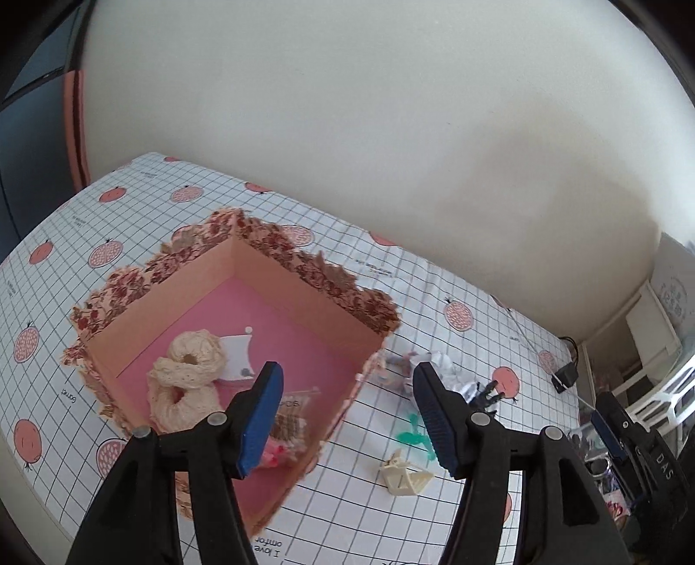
Does the green clip at (415, 437) fall at a range of less than 20 in from the camera? True or false? true
Identify whichever of the pink floral box at (304, 296) and the cream clip at (406, 476) lies farther from the camera. the pink floral box
Is the separation between point (156, 277) and the camera under 4 in? True or false? false
